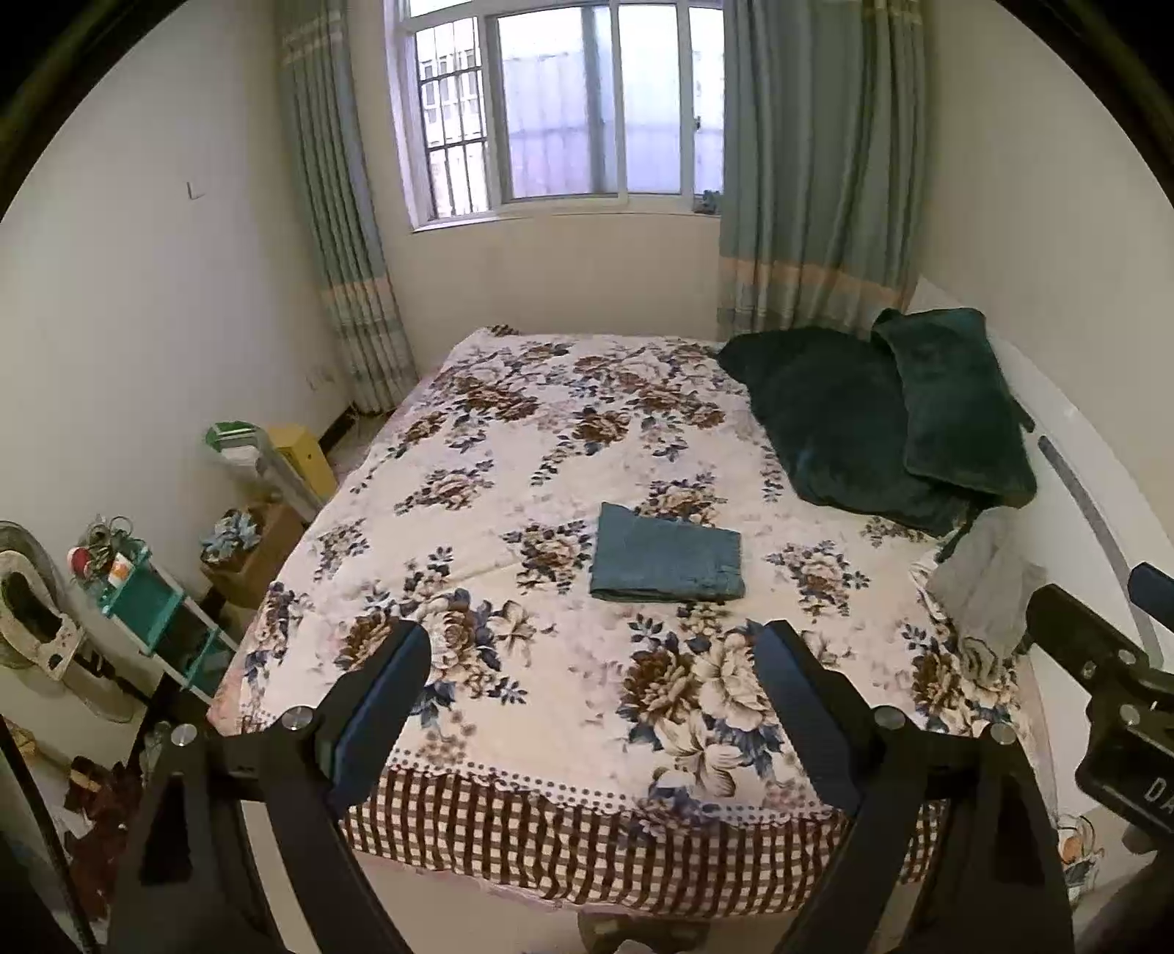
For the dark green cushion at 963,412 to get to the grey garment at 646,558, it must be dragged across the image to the left.
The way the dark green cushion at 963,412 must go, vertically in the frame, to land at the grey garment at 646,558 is down.
